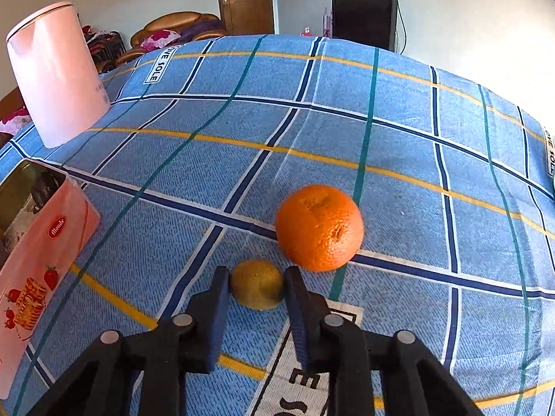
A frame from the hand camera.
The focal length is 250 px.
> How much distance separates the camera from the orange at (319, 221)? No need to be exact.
11 cm
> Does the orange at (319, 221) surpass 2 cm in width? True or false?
true
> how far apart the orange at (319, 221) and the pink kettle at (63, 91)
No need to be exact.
36 cm
